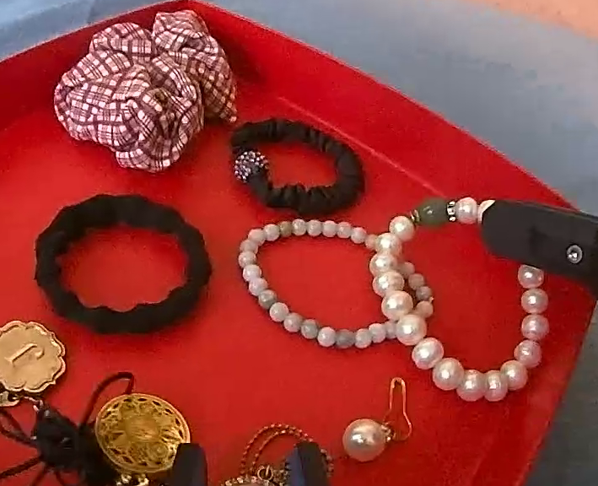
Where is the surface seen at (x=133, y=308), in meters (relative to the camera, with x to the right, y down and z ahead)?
(-0.049, 0.019, 0.147)

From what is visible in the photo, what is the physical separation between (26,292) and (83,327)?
0.081 ft

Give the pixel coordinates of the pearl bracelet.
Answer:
(473, 310)

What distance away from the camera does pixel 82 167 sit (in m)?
0.19

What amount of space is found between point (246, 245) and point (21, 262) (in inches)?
3.04

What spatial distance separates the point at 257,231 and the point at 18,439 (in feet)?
0.34

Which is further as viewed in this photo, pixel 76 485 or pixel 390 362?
pixel 390 362

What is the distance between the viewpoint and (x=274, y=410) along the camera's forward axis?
140mm

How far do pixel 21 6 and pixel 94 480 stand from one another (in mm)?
314

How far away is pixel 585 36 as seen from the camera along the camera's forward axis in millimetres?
511

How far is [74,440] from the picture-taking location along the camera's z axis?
0.360 feet

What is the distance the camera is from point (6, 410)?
0.399 feet

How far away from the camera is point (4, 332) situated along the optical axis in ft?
0.44

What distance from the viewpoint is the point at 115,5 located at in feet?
0.99

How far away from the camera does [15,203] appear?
17.4cm

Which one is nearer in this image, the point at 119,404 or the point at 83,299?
the point at 119,404

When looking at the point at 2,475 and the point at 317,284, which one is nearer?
the point at 2,475

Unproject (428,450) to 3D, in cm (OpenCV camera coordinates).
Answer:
(4.0, 6.0, 14.2)
